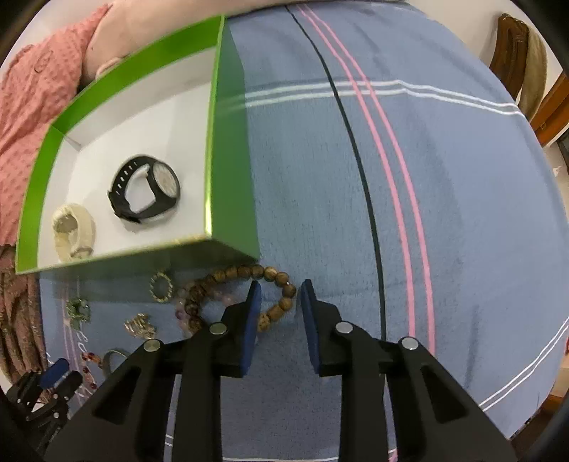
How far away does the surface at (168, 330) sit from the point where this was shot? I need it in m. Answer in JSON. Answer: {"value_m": 0.136}
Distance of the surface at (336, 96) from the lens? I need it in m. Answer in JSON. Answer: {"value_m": 0.163}
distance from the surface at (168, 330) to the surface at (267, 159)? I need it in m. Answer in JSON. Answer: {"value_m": 0.148}
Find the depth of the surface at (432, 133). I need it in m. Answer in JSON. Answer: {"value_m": 0.143}
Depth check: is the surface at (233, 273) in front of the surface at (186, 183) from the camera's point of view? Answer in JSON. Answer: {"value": true}
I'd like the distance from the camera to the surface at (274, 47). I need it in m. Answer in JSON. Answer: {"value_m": 0.193}
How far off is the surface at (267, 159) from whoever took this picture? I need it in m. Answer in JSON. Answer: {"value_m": 0.156}
